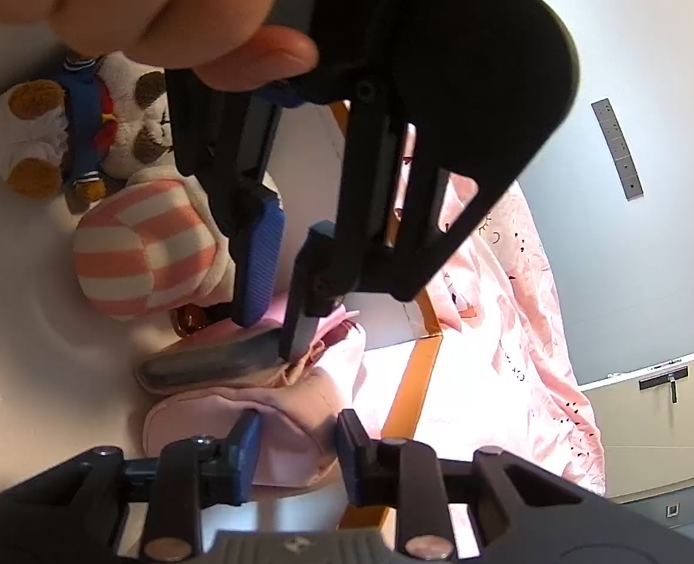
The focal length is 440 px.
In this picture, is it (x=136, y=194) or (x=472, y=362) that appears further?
(x=472, y=362)

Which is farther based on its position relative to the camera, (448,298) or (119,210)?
(448,298)

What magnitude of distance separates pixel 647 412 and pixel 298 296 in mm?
2119

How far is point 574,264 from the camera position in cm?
175.3

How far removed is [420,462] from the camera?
3.55 inches

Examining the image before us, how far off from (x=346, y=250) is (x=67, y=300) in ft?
0.42

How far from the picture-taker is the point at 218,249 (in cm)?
18.4

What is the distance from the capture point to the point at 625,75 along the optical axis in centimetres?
144.0

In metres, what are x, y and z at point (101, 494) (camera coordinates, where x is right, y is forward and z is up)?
(-0.044, 0.065, -0.038)

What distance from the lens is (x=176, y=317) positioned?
0.685 ft

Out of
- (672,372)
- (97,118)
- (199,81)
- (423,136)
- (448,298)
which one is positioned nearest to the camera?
(423,136)

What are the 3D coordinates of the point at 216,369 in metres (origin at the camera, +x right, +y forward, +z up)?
(-0.050, 0.164, -0.033)

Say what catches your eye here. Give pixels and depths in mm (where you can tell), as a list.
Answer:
- pink fabric pouch [201, 425]
- pink flat case [212, 361]: 165 mm
- plush toy [69, 134]: 150 mm
- striped underside [141, 253]: 151 mm
- orange-rimmed box [418, 383]: 187 mm

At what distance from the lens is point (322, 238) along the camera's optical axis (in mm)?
137

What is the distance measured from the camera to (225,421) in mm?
147

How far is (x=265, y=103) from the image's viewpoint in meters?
0.13

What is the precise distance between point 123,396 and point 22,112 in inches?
5.08

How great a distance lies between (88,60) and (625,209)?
6.408ft
